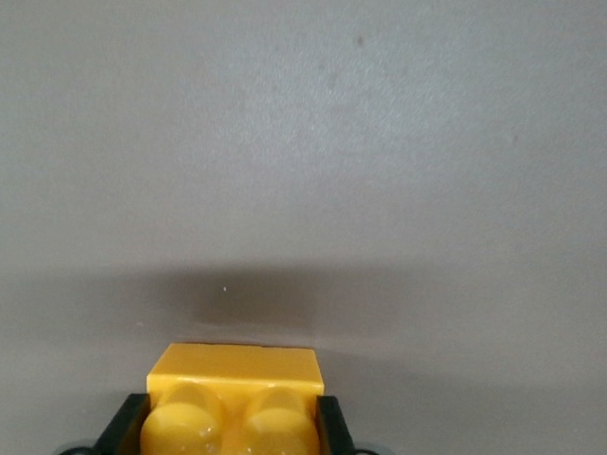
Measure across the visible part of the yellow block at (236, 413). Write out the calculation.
Real size ≈ 5.3 cm
Opposite edges: (151, 410), (313, 417)
Size in the image = √((313 - 151)² + (417 - 410)²) = 162 px
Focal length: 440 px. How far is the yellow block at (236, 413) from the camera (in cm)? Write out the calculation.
Distance from the camera = focal length · real size / size in the image = 440 · 5.3 / 162 = 14.4 cm
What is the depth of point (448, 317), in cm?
18.0
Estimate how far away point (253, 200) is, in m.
0.179
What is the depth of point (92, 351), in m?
0.190
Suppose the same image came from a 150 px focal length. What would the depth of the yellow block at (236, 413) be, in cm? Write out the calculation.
Distance from the camera = focal length · real size / size in the image = 150 · 5.3 / 162 = 4.9 cm
